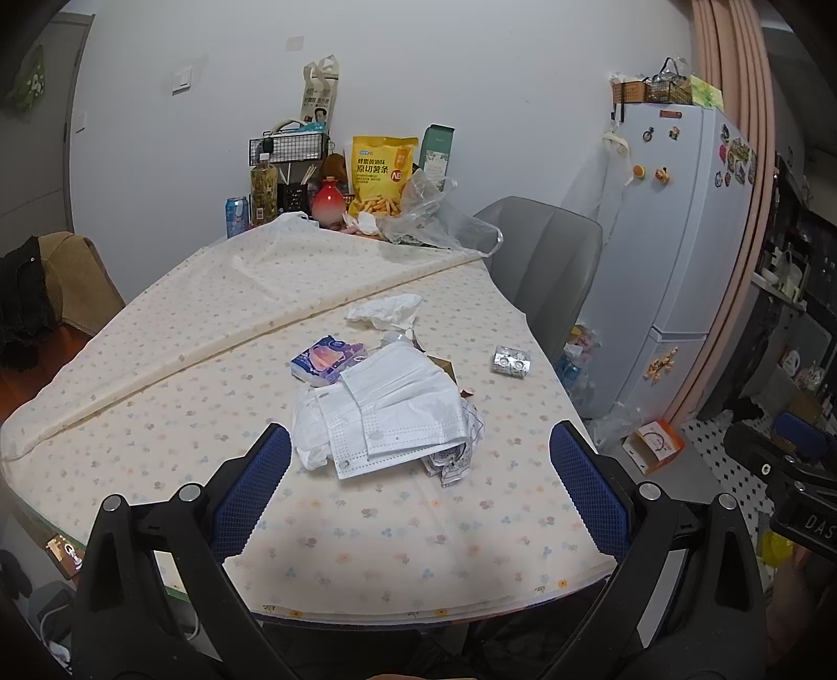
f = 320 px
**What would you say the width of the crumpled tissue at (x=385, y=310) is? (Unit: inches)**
1.7 in.

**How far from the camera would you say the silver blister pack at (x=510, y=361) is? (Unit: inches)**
14.0 in.

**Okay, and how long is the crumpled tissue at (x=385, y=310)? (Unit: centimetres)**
9.1 cm.

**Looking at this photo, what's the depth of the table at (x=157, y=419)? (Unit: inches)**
9.2 in.

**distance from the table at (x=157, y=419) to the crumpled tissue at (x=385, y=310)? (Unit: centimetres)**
29.8 cm.

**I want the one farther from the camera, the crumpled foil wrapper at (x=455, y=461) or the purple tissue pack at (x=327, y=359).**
The purple tissue pack.

